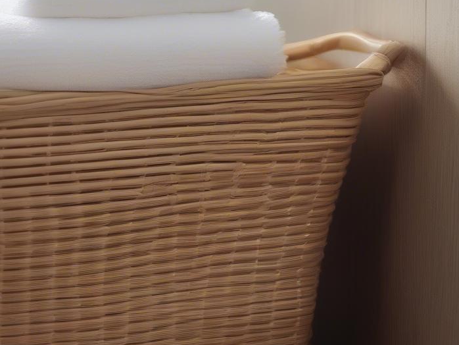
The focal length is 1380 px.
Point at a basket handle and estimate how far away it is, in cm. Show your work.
Position in the image: (349, 43)
Opposite edges: (286, 45), (402, 53)
Size in the image = sqrt((402 - 286)^2 + (53 - 45)^2) = 116 px
Actual size: about 9.5 cm
Distance = focal length * actual size / size in the image = 1380 * 9.5 / 116 = 113.0 cm
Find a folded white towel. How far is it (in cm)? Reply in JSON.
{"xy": [60, 45], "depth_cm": 98.8}
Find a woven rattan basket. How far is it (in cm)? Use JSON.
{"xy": [120, 227], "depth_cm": 102.2}
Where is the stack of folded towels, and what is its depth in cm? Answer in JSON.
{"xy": [77, 15], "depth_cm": 102.1}
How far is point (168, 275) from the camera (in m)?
1.047
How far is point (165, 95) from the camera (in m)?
1.004
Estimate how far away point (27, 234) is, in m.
1.001
